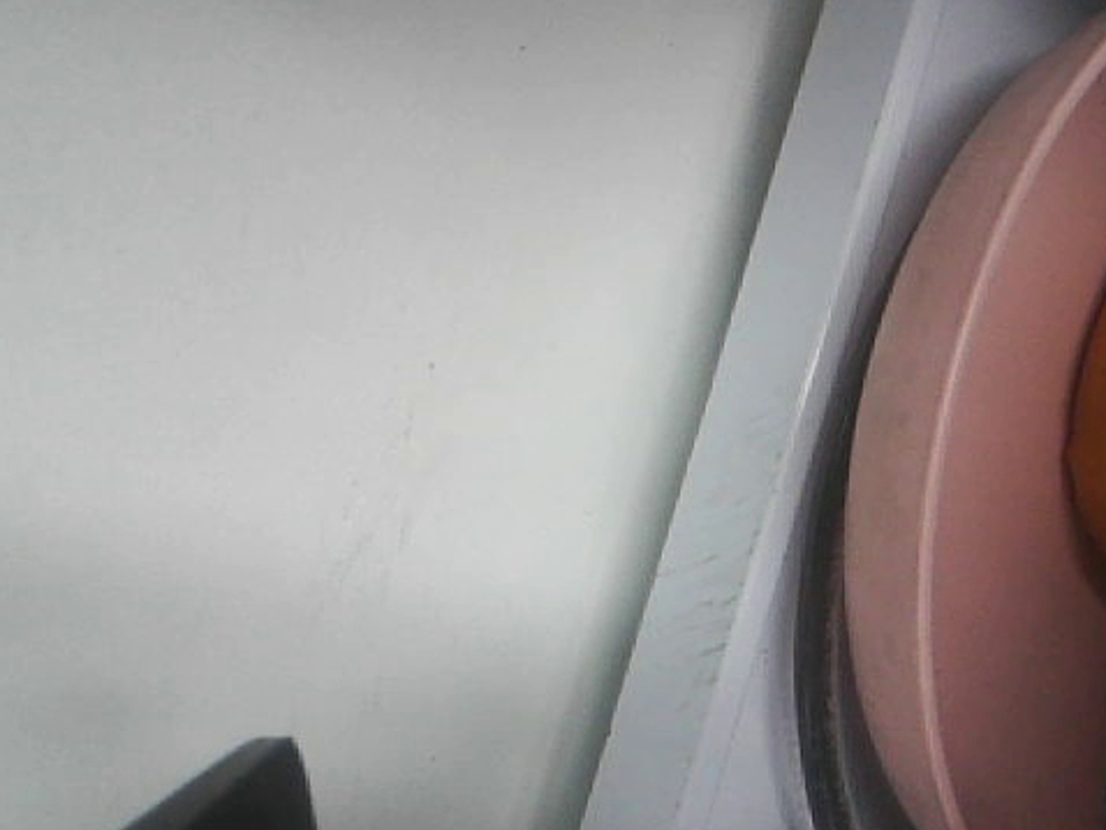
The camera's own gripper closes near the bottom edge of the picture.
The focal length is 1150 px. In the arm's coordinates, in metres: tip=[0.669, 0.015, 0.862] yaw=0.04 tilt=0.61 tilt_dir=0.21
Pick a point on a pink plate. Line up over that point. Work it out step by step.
Pink plate: pixel (1000, 650)
Going straight down, the gripper lands at: (322, 533)
Error right in the image: about 0.128 m
Error up in the image: about -0.035 m
Image right, in the arm's axes = (cos(yaw), sin(yaw)) = (cos(0.04), sin(0.04)) = (0.999, 0.040)
Image up, in the arm's axes = (-sin(yaw), cos(yaw)) = (-0.040, 0.999)
Move = error right * image right + error up * image up = 0.128 * (0.999, 0.040) + (-0.035) * (-0.040, 0.999) = (0.129, -0.030) m
Goal = tip + move = (0.669, 0.015) + (0.129, -0.030) = (0.798, -0.015) m
Length of the move = sqrt(0.129^2 + (-0.030)^2) = 0.132 m
Lined up already (within 0.02 m)? 0.132 >= 0.02, so no
